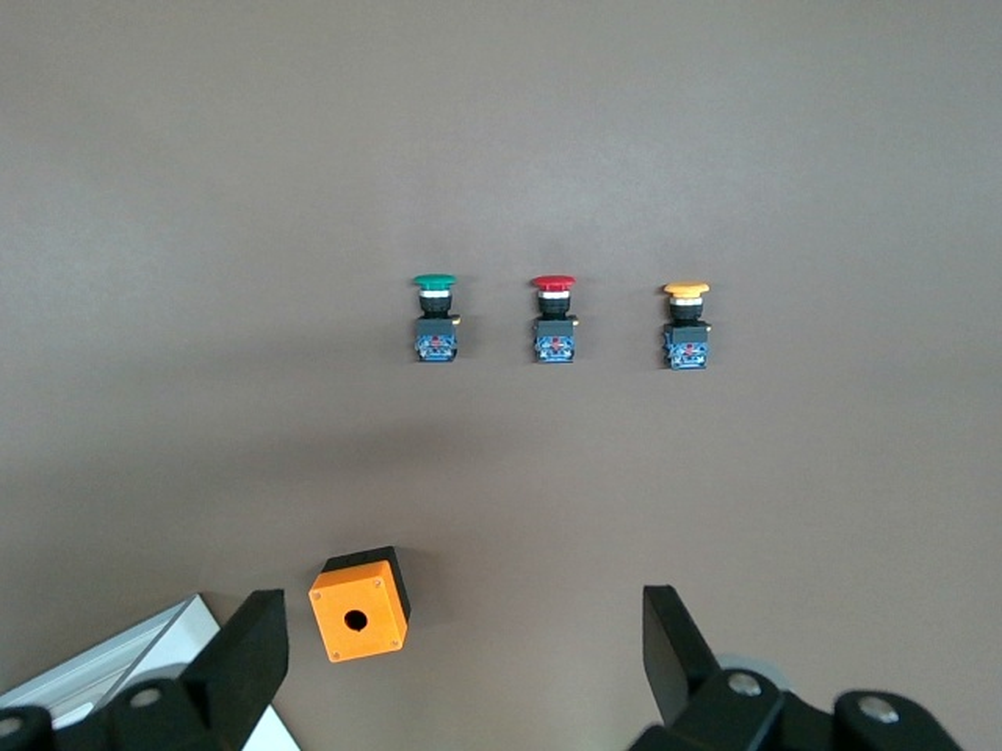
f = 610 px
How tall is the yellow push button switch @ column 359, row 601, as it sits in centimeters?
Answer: 6.2
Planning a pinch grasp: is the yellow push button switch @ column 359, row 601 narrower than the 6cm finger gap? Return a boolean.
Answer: false
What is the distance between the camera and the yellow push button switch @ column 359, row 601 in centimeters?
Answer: 55.8
